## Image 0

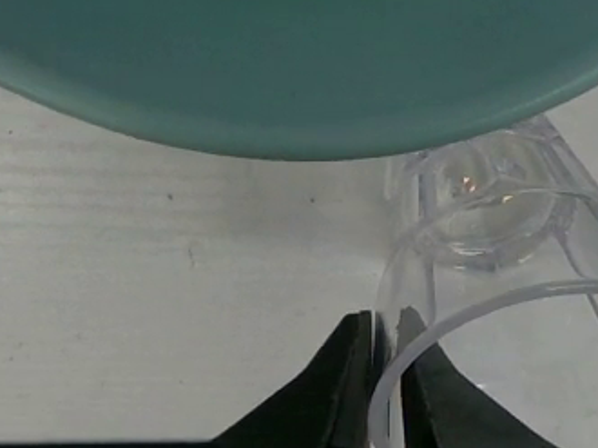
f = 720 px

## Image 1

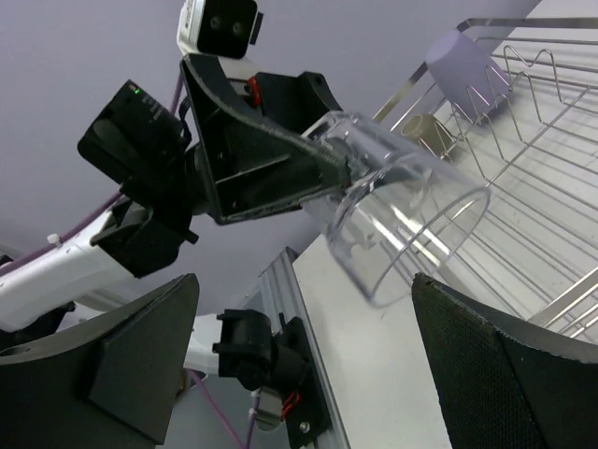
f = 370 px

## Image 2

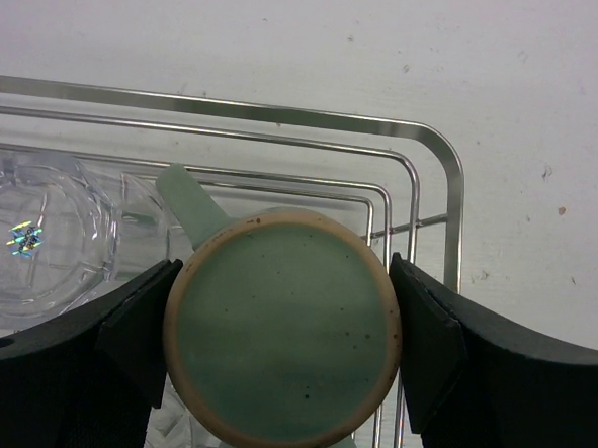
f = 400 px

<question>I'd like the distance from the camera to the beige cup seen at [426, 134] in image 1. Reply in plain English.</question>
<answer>Relative to the camera, the beige cup seen at [426, 134] in image 1 sits at a depth of 52.3 centimeters.</answer>
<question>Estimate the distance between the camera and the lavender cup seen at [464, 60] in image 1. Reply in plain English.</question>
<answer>The lavender cup seen at [464, 60] in image 1 lies at roughly 47.2 centimeters from the camera.</answer>
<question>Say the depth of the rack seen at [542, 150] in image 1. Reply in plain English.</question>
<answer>Seen from the camera, the rack seen at [542, 150] in image 1 lies at a depth of 43.6 centimeters.</answer>
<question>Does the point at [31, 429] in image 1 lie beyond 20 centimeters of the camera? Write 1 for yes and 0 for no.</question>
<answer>0</answer>
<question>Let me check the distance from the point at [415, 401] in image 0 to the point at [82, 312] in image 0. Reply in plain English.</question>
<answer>The distance separating the point at [415, 401] in image 0 and the point at [82, 312] in image 0 is roughly 12.1 centimeters.</answer>
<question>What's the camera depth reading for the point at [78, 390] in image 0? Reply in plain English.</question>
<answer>The distance between the lens and the point at [78, 390] in image 0 is 20.3 centimeters.</answer>
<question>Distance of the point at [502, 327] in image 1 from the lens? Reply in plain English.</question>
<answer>The distance between the lens and the point at [502, 327] in image 1 is 8.7 centimeters.</answer>
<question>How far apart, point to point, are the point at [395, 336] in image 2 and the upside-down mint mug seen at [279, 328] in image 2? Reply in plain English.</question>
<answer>The vector from the point at [395, 336] in image 2 to the upside-down mint mug seen at [279, 328] in image 2 has a length of 3.5 centimeters.</answer>
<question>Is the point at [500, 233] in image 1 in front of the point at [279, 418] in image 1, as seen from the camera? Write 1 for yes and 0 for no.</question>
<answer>1</answer>
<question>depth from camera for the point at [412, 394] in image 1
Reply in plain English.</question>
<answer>The point at [412, 394] in image 1 lies at roughly 40.5 centimeters from the camera.</answer>
